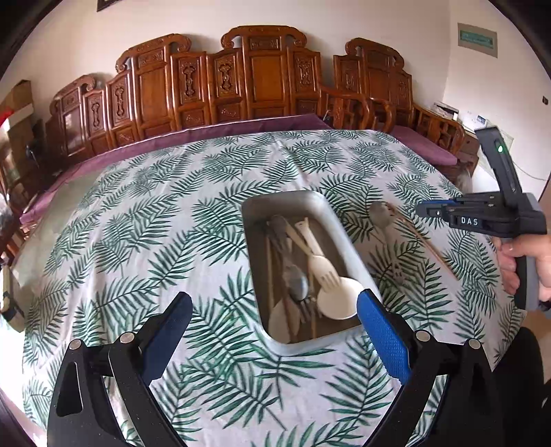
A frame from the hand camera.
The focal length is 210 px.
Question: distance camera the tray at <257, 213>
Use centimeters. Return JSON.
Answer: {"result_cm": 31.3}

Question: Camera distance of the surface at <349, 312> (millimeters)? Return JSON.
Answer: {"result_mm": 208}

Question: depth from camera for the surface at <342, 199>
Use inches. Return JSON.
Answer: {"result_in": 15.2}

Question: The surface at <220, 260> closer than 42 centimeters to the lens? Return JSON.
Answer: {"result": true}

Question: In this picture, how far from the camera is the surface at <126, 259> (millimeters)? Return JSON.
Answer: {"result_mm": 283}

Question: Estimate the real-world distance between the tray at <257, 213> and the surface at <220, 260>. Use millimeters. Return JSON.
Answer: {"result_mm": 87}

